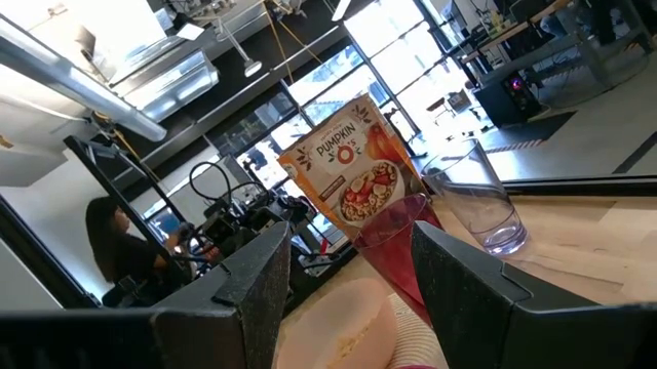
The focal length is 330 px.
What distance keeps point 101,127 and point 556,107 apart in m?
4.731

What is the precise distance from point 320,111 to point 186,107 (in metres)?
1.704

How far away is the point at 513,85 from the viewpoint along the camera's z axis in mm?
3396

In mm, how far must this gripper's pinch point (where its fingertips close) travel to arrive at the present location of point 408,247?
214

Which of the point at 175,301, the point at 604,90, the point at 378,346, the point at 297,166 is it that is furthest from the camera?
the point at 604,90

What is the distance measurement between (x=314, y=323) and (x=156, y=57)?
3.492m

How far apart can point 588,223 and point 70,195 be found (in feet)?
14.684

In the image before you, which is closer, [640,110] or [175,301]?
[175,301]

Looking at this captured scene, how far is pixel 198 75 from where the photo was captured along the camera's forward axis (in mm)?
3669

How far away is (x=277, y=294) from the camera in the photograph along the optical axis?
0.089 metres

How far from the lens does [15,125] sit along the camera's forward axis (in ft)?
9.625

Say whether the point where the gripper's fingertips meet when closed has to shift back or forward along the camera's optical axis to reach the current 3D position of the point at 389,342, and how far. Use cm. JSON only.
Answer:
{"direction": "forward", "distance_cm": 28.9}

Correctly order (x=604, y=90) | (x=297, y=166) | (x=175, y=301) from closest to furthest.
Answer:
1. (x=175, y=301)
2. (x=297, y=166)
3. (x=604, y=90)

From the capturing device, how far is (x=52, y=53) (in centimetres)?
209.0

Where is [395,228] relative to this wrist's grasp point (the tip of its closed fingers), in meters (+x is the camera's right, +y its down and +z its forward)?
(0.064, 0.030, 0.260)

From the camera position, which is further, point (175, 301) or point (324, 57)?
point (324, 57)

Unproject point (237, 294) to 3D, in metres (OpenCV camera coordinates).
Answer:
(-0.017, 0.021, 0.063)

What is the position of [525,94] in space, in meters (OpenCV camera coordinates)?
(2.037, -0.928, 3.431)

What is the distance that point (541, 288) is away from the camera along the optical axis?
0.063 metres

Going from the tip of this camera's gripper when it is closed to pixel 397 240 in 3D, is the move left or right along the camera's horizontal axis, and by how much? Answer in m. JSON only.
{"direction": "right", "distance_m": 0.053}

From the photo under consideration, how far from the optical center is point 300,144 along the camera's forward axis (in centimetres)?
69.0

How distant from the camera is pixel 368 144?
0.734m

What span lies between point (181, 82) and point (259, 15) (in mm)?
1178

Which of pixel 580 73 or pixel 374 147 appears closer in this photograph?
pixel 374 147

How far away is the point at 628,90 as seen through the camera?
255.8 centimetres

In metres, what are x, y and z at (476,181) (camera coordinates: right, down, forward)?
(0.187, -0.003, 0.420)

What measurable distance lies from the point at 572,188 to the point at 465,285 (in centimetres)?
48.4
